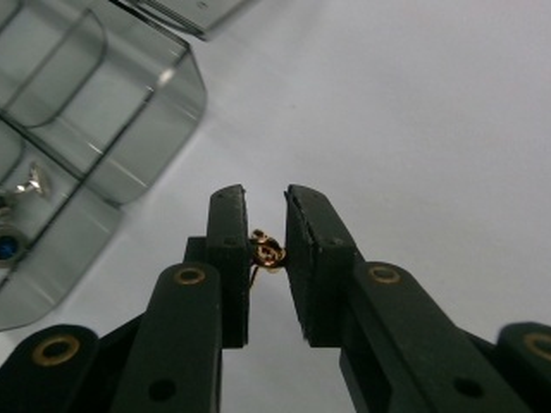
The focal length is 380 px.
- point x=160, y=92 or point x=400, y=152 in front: point x=160, y=92
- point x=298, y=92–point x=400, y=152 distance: 2.0 inches
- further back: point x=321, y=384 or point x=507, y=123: point x=507, y=123
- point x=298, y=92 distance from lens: 6.7 inches
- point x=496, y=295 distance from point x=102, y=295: 6.2 inches
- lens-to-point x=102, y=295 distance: 6.0 inches
